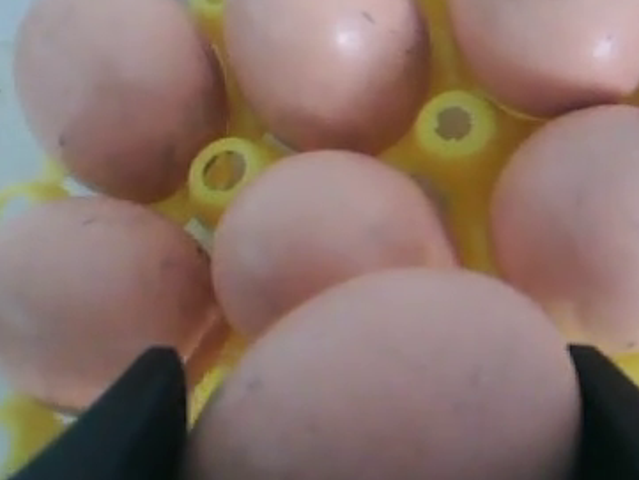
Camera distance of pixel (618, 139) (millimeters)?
about 133 millimeters
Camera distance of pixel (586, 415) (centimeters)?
about 10.1 centimeters
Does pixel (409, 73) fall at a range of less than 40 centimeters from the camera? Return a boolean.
true
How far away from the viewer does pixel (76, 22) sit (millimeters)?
about 175 millimeters
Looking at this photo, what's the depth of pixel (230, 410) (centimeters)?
about 9.4 centimeters
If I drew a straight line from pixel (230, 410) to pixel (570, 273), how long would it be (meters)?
about 0.064 meters
